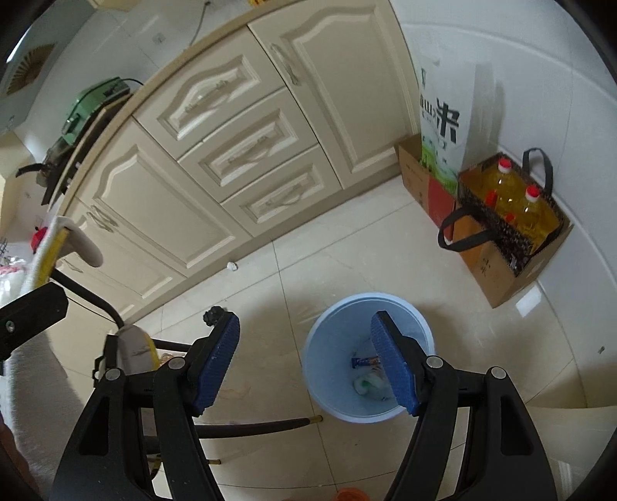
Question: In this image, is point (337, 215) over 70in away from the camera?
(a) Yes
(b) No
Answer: b

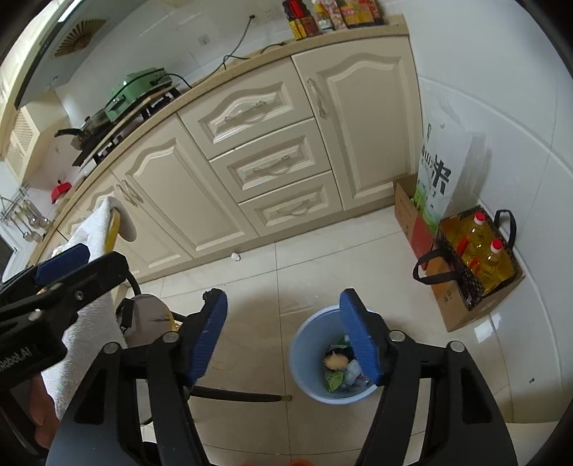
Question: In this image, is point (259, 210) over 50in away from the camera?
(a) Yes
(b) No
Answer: b

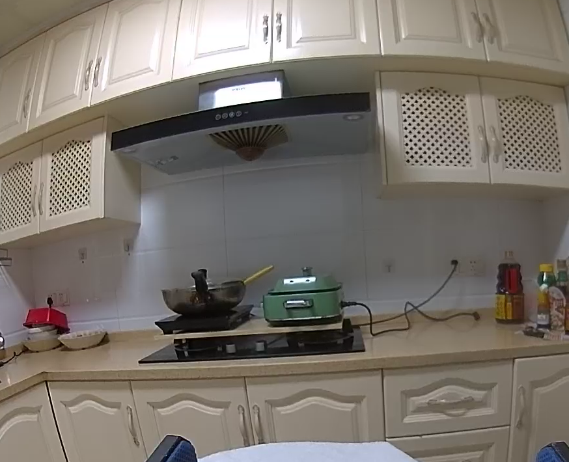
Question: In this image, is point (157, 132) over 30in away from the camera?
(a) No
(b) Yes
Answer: b

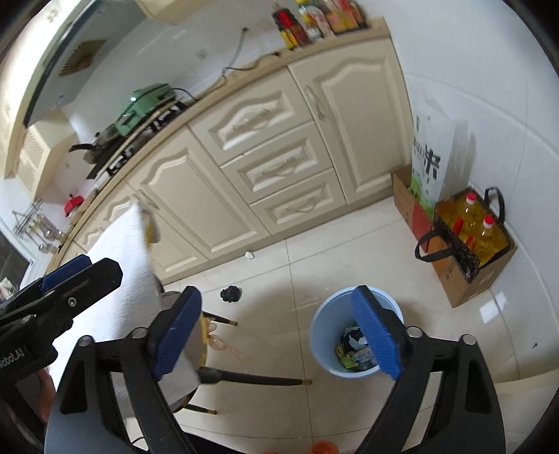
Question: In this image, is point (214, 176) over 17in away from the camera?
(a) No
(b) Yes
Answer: b

